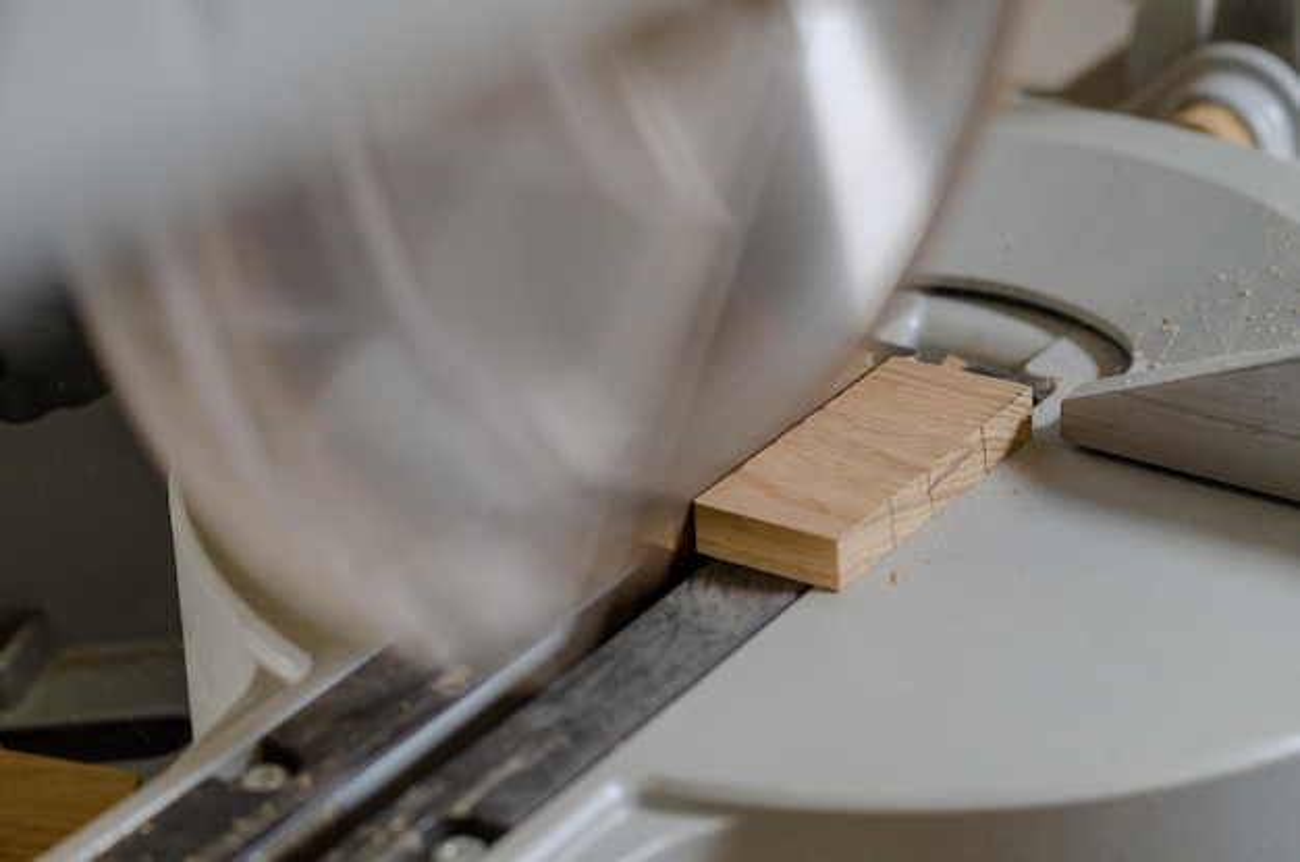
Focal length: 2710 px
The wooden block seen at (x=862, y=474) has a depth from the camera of 0.638 m.
